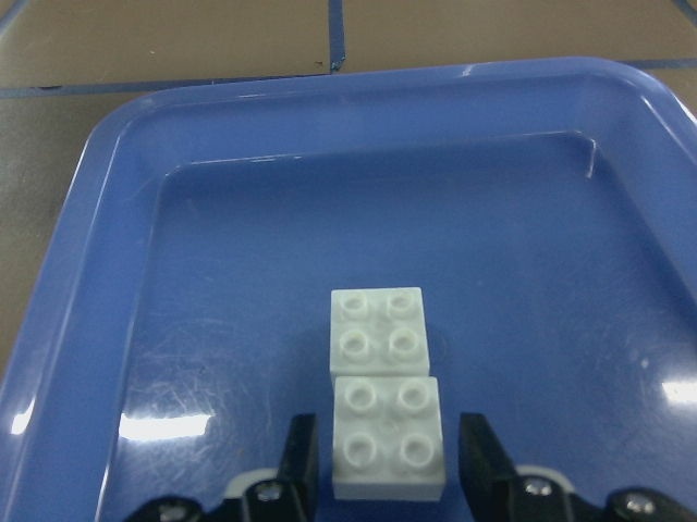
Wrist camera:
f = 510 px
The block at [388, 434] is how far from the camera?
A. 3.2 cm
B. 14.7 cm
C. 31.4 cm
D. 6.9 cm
B. 14.7 cm
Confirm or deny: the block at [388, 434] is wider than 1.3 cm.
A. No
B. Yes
B. Yes
